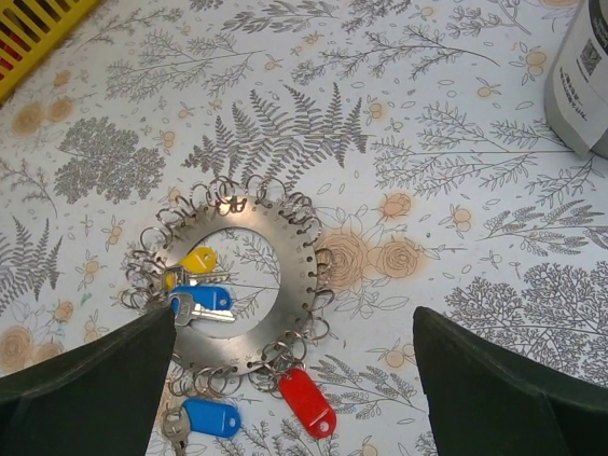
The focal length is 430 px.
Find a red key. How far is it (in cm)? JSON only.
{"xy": [308, 403], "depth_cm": 27.7}
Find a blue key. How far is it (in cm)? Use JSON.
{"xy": [217, 419], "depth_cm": 28.8}
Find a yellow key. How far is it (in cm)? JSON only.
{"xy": [201, 261], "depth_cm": 33.0}
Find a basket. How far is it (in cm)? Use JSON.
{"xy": [1, 38], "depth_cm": 40.6}
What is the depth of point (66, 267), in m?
0.370
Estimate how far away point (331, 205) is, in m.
0.316
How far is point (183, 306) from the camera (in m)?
0.319
